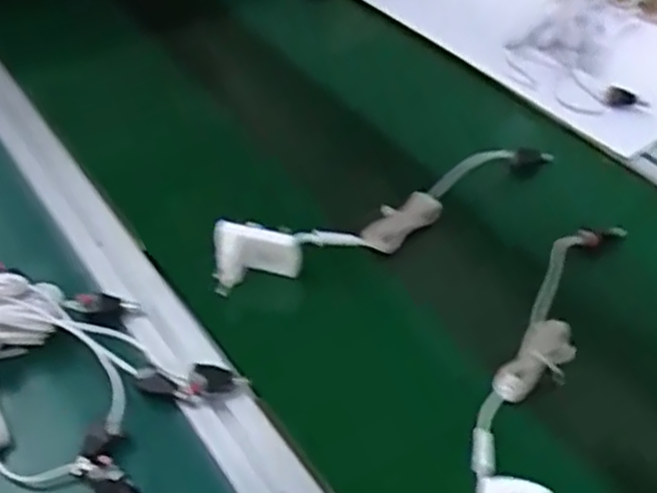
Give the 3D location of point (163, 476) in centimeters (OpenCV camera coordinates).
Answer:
(-11.4, 15.9, 51.3)

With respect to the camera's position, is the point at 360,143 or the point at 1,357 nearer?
the point at 1,357

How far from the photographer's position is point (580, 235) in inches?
23.35

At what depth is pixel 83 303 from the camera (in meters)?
0.531

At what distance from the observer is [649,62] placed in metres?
0.761

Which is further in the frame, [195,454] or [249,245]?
[249,245]

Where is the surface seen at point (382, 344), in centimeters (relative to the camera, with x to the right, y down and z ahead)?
(4.4, 8.1, 61.1)

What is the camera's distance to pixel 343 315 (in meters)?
0.604

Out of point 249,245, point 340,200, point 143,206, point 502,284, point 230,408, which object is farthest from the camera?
point 340,200

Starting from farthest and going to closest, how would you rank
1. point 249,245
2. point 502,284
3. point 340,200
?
point 340,200 → point 502,284 → point 249,245

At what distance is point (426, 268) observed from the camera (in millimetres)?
600

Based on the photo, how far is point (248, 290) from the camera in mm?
586

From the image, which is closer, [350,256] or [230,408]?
[230,408]

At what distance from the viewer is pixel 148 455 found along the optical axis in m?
0.506

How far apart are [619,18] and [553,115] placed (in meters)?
0.226

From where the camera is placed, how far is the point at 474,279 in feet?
2.019

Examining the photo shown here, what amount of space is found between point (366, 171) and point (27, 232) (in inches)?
20.83

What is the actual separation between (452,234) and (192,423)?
26.2cm

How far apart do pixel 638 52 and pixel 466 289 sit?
354mm

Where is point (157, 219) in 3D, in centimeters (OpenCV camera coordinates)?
(-23.3, -3.6, 101.9)

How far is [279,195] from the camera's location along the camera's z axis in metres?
1.105

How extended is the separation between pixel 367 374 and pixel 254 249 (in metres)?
0.158

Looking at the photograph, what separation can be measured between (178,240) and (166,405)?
22.21 inches
